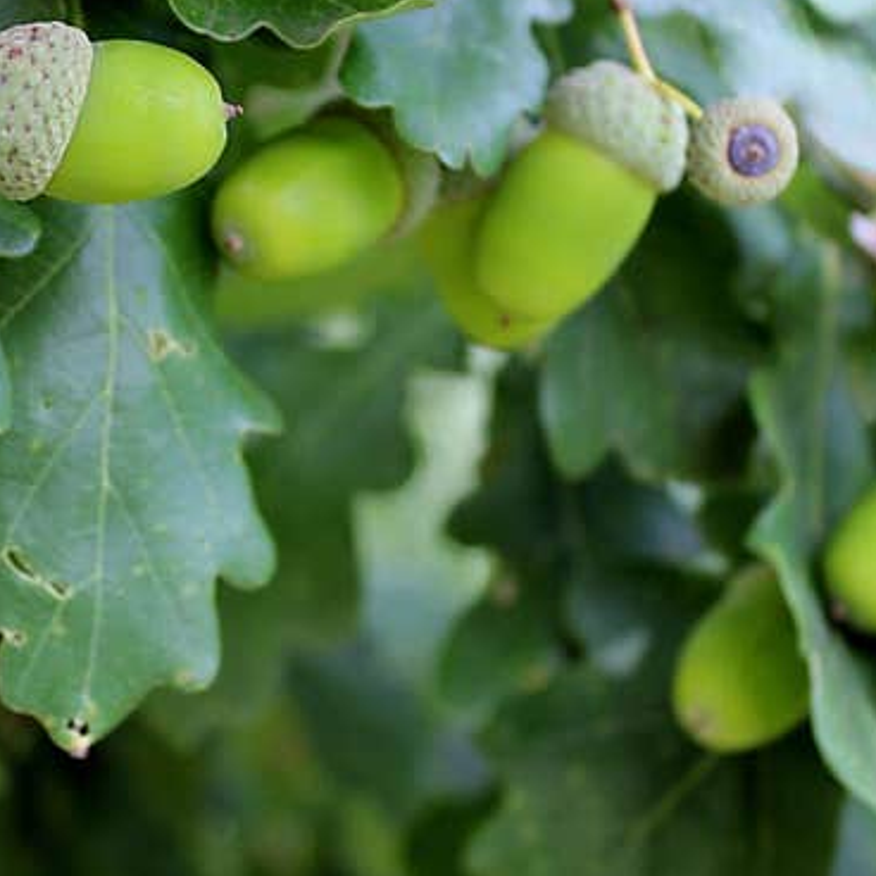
* **sensor-to-leaf with holes seen at (105,477) distance:** 34.2 centimetres
* **Euclidean distance the point at (636,327) to the leaf with holes seen at (105,477):** 9.2 centimetres
* **the point at (86,472) depth:** 34.2 centimetres
* **d(the point at (772,48), the point at (158,396)):** 7.9 centimetres
* **estimated depth of the point at (636,327):** 41.0 centimetres
* **the point at (772,48) camera range:** 37.2 centimetres
* **lens-to-point at (158,396) distance:** 34.6 centimetres
